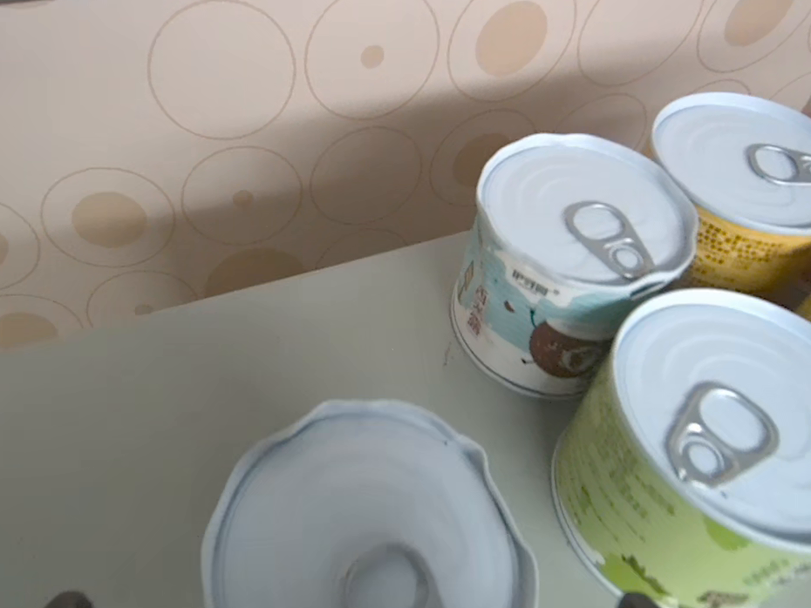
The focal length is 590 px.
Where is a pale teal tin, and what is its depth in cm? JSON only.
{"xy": [555, 312], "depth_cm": 19.3}
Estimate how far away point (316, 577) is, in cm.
12.7
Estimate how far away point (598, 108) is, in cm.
52.7
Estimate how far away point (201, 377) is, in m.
0.230
